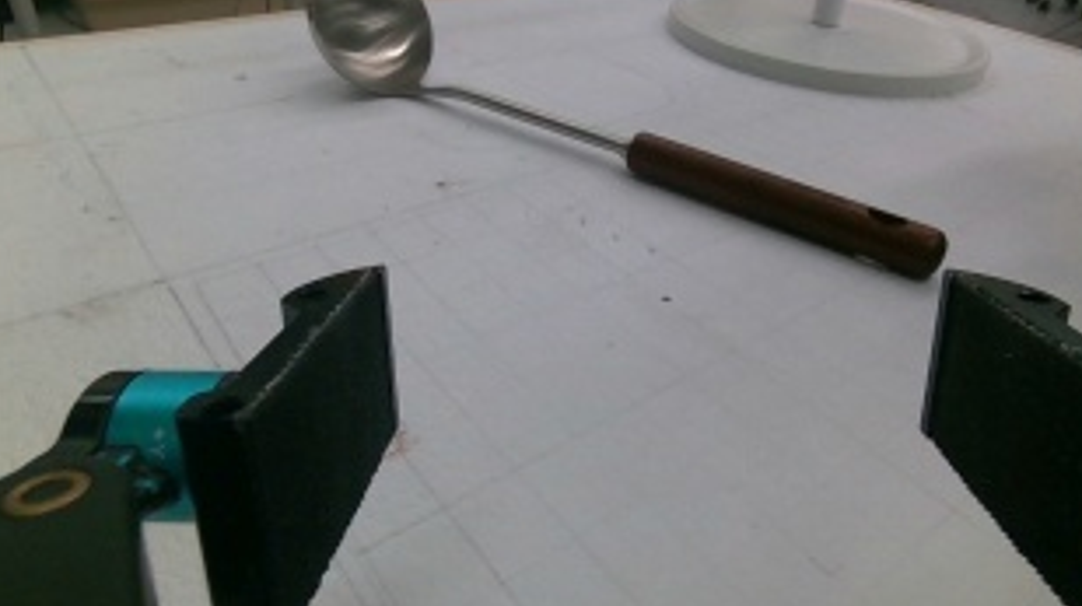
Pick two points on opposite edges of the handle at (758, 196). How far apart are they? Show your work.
Actual size ≈ 12.5 cm
Endpoints: (627, 152), (938, 258)
Size in the image = √((938 − 627)² + (258 − 152)²) = 329 px
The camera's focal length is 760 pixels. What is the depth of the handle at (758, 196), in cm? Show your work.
Depth = focal length × actual size ÷ size in the image = 760 × 12.5 ÷ 329 = 28.9 cm
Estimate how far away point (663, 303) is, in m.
0.248
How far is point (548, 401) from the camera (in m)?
0.206
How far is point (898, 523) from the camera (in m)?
0.180
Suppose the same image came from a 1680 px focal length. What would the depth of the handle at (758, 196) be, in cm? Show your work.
Depth = focal length × actual size ÷ size in the image = 1680 × 12.5 ÷ 329 = 63.8 cm
